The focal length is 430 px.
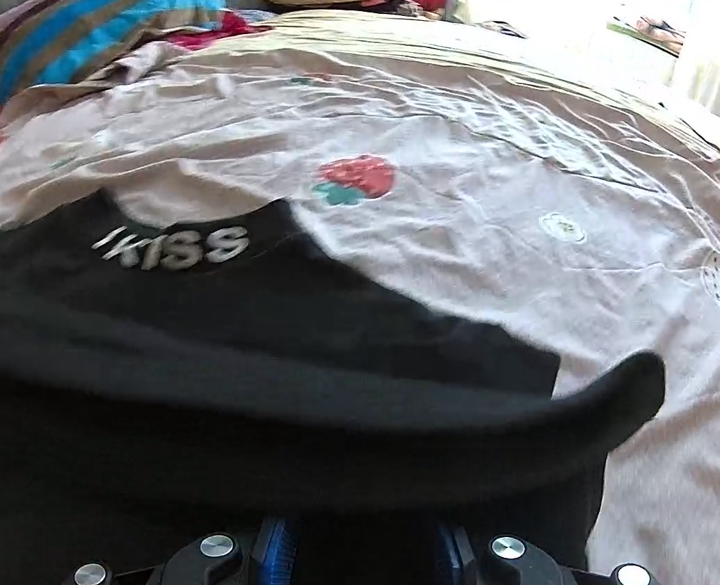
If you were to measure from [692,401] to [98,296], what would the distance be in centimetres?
29.9

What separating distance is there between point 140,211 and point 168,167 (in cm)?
4.7

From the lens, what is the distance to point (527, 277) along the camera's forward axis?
22.4cm

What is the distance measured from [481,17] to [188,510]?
269.0 cm

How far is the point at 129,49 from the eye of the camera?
1.970 ft

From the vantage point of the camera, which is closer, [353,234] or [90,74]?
[353,234]

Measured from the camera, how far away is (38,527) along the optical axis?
9.9 cm

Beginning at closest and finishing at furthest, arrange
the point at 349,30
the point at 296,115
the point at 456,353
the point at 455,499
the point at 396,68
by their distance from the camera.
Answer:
the point at 455,499 → the point at 456,353 → the point at 296,115 → the point at 396,68 → the point at 349,30

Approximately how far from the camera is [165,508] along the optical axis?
0.351 ft

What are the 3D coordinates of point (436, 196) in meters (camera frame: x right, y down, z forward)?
(0.051, -0.066, 0.281)

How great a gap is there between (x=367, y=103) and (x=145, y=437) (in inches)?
15.27

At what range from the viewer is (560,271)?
230mm

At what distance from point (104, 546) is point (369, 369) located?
11.3 centimetres

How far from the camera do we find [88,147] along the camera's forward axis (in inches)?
13.58

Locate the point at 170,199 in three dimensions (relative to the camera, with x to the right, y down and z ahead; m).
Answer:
(-0.126, -0.066, 0.263)

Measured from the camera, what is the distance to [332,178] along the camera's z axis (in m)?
0.29

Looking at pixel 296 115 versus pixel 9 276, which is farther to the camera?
pixel 296 115

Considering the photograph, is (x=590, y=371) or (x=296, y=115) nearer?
(x=590, y=371)

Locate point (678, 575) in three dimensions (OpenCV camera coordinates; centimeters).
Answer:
(12.0, 9.8, 9.7)

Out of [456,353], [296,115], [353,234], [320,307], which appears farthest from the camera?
[296,115]

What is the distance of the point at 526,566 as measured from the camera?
0.207 ft

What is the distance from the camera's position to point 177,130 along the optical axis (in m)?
0.36

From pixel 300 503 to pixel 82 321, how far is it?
13.6cm
